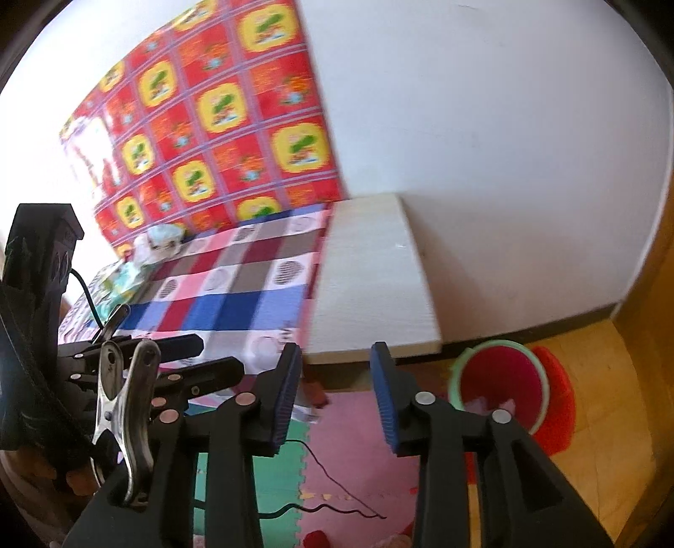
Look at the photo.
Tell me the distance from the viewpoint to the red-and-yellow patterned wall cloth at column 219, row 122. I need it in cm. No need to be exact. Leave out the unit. 45
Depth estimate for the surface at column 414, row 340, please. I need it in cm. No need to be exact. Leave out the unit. 27
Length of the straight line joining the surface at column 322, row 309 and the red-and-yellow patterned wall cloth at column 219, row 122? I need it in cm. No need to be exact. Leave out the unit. 47
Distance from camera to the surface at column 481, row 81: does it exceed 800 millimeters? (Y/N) N
